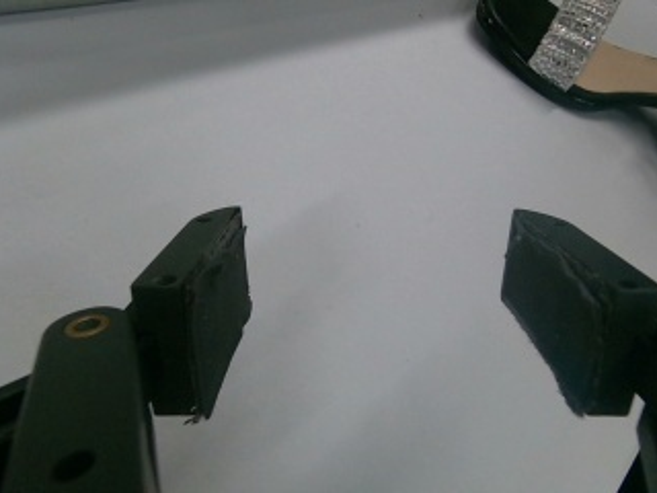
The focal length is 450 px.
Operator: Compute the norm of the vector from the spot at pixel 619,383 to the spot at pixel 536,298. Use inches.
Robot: Estimated: 0.9 in.
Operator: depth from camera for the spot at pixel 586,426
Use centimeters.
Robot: Roughly 18.1 cm.
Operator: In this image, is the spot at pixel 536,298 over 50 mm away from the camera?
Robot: yes
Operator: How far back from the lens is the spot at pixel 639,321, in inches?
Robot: The camera is 2.8 in from the spot at pixel 639,321.
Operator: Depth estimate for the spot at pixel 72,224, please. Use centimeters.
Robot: Looks like 14.5 cm.
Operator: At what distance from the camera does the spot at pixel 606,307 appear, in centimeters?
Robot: It's roughly 7.1 cm from the lens.
